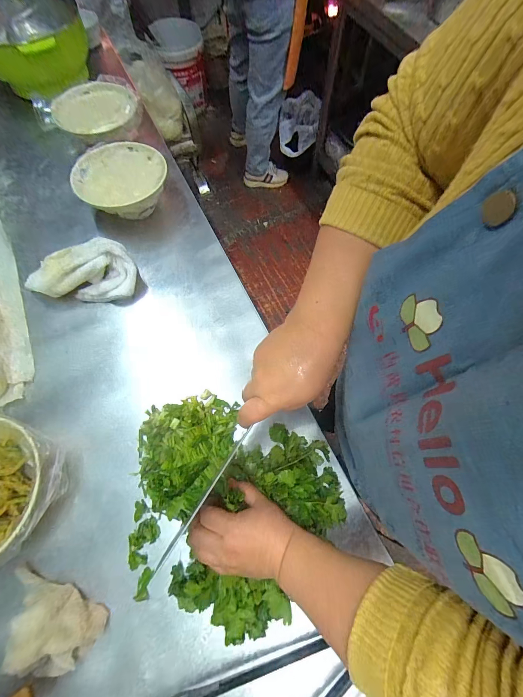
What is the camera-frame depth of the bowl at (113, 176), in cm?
58.7
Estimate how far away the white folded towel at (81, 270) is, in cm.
51.6
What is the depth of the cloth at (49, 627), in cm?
33.1
